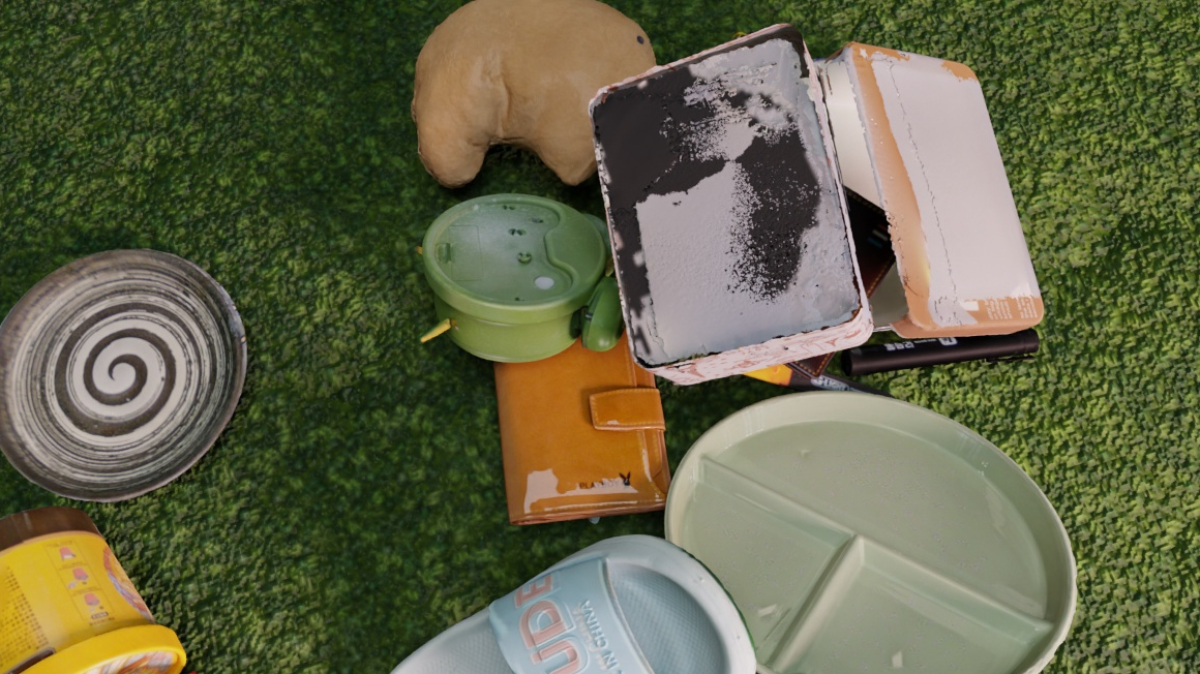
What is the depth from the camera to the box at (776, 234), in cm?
55.8
